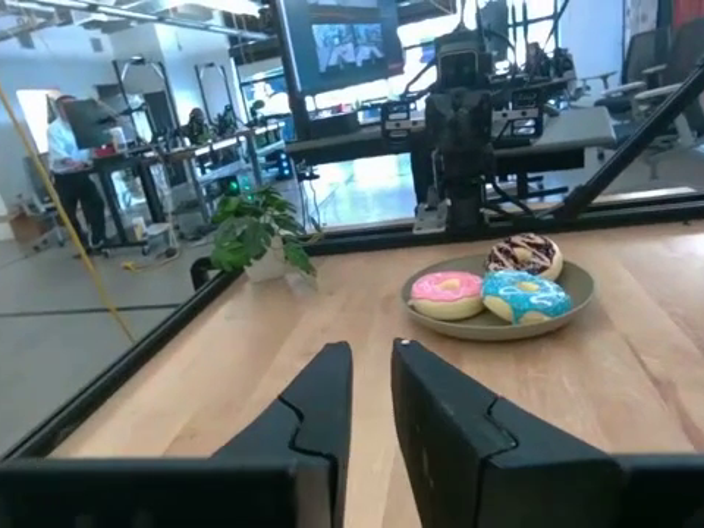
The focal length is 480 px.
Input: What's the range from the camera to the tiny blue donut at (x=525, y=298)?
Output: About 447 millimeters
Input: will need to grip the tiny blue donut at (x=525, y=298), how wide is it
Output: About 78 millimeters
Input: How far away from the viewer does the chocolate donut at (x=528, y=254) sit?
Output: About 536 millimeters
Input: Measure the straight-line distance from the tiny blue donut at (x=525, y=298) to the chocolate donut at (x=528, y=254).
Output: About 107 millimeters
